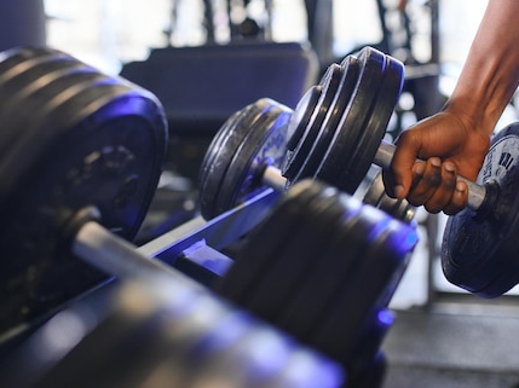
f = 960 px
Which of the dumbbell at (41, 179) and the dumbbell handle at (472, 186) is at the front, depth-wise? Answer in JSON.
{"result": "dumbbell"}

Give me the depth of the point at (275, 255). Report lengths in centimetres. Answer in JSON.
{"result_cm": 66.6}

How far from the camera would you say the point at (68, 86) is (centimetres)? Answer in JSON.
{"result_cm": 74.4}

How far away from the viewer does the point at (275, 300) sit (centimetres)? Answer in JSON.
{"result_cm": 65.3}

